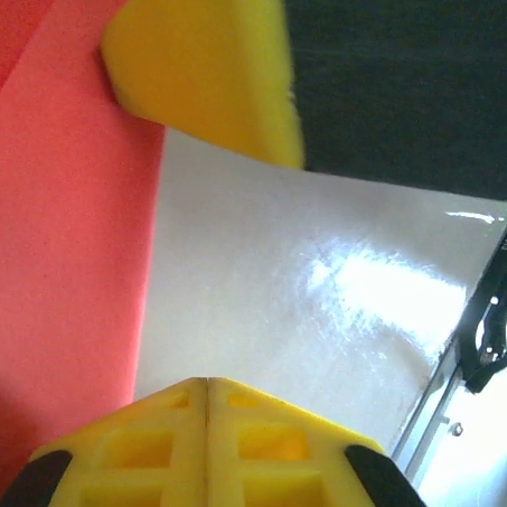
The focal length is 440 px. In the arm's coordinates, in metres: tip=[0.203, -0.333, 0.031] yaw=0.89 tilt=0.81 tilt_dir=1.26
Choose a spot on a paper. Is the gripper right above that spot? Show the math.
Paper: at (10, 261)
Where the gripper would land: (160, 375)
Offset right in the picture ≈ -0.033 m
Offset up in the picture ≈ 0.035 m
Picture right, in the arm's axes = (cos(yaw), sin(yaw)) = (cos(0.89), sin(0.89)) = (0.629, 0.777)
Picture up, in the arm's axes = (-sin(yaw), cos(yaw)) = (-0.777, 0.629)
Move = offset right × picture right + offset up × picture up = -0.033 × (0.629, 0.777) + 0.035 × (-0.777, 0.629) = (-0.048, -0.004) m
New position = tip + move = (0.203, -0.333) + (-0.048, -0.004) = (0.155, -0.337) m
Distance to move = √((-0.048)² + (-0.004)²) = 0.048 m
Lined up (within 0.02 m)? 0.048 ≥ 0.02, so no
